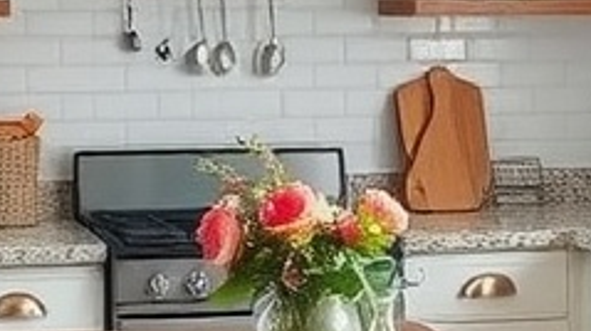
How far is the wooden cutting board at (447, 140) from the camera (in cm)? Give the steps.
Endpoints: (435, 65), (449, 214)
Real size: about 40.3 cm
Size in pixels = sqrt((449 - 435)^2 + (214 - 65)^2) = 150 px
Focal length: about 2310 px
Distance from the camera = focal length * real size / size in pixels = 2310 * 40.3 / 150 = 620.6 cm
